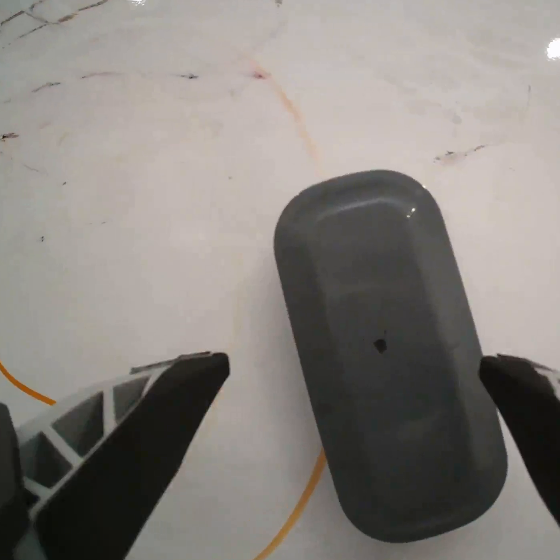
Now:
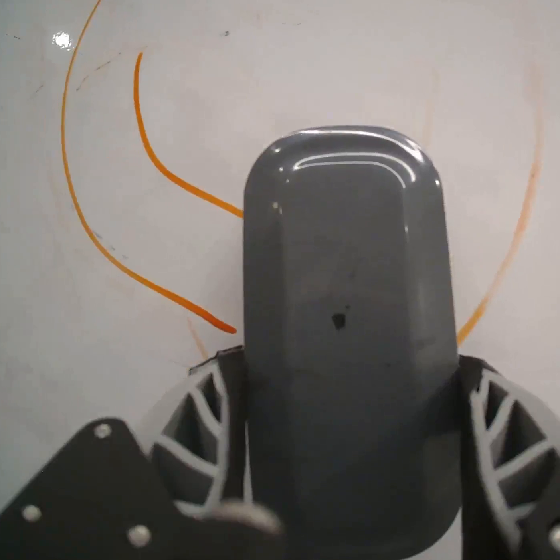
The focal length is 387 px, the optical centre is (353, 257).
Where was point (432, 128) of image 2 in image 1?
[242, 310]
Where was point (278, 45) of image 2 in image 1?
[89, 247]
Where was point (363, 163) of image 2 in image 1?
moved
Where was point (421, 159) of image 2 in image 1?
moved
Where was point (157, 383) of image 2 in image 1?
out of view
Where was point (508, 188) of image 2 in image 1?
hidden
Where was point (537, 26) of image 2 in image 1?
hidden
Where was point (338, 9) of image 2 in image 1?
[140, 202]
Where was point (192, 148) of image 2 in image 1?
[31, 356]
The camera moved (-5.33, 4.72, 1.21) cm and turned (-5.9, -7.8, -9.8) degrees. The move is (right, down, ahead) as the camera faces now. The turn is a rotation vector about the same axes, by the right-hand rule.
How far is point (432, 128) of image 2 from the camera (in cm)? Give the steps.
Same point in image 1: (242, 310)
Lens distortion: small
Corrected for the turn = (242, 310) rotated by (5.9, 7.8, 9.8) degrees = (294, 254)
Shift in x = 294 − 432 = -138 px
Pixels from centre = 294 − 353 = -59 px
Depth = (focal length × move right − pixels from centre × move ahead) ÷ shift = (387 × (-5.33) − (-59) × 1.21) ÷ (-138) = (-2062.71 − (-71.39)) ÷ (-138) = -1991.32 ÷ (-138) = 14.4 cm
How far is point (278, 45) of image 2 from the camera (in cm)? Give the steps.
Same point in image 1: (89, 247)
Lens distortion: too large to triangulate
Estimated depth ≈ 14.8 cm
